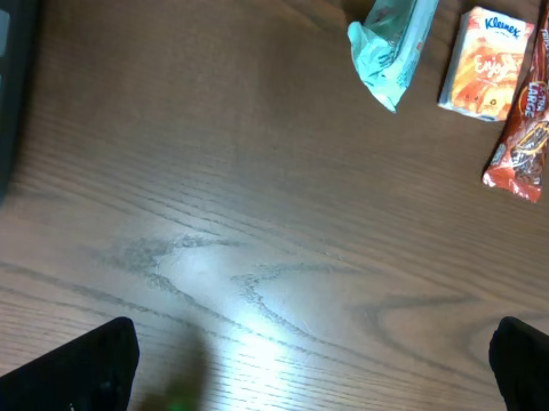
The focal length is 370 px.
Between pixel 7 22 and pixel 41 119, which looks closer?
pixel 7 22

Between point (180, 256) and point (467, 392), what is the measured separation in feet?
0.99

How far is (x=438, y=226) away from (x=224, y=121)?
0.20m

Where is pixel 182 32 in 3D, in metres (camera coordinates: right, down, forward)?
(-0.068, -0.130, 0.287)

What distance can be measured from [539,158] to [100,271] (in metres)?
0.37

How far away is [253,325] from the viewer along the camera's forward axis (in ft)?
1.08

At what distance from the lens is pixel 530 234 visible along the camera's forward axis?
12.52 inches

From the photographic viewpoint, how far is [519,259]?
1.056 feet

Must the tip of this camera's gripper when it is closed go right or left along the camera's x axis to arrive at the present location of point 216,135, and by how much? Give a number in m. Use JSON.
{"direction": "left", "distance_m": 0.054}

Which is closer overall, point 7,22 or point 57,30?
point 7,22

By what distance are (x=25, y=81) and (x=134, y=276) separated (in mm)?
167

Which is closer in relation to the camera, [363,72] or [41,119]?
[363,72]

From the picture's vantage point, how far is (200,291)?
0.32 metres

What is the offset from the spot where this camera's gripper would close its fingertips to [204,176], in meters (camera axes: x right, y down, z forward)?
(-0.064, -0.057, 0.210)

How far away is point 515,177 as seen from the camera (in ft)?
0.96

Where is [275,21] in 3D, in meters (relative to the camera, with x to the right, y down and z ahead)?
(0.001, -0.142, 0.286)

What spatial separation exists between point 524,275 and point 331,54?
268 mm

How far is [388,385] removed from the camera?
0.34m

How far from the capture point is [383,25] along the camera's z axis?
259 mm

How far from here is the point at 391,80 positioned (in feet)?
0.87

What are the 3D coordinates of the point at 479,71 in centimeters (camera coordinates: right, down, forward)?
(15.5, -10.2, 26.4)

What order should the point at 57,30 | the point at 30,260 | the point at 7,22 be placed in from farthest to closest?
the point at 30,260, the point at 57,30, the point at 7,22

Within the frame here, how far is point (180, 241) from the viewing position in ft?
1.03

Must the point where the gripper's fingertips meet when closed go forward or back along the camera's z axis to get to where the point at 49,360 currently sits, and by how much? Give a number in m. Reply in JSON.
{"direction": "back", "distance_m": 0.021}

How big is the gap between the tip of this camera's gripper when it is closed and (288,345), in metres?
0.25

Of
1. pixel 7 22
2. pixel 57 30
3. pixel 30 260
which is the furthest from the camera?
pixel 30 260

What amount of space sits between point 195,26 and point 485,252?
0.31m
